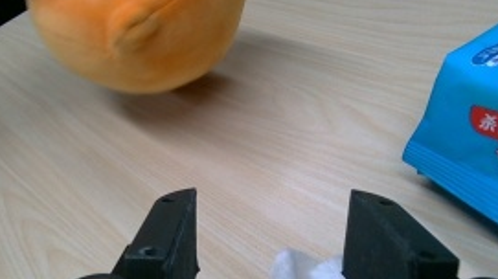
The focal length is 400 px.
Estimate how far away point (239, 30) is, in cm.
35.6
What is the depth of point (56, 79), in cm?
39.3
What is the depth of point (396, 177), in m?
0.206
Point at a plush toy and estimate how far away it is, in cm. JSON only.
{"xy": [136, 28], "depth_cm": 21.2}
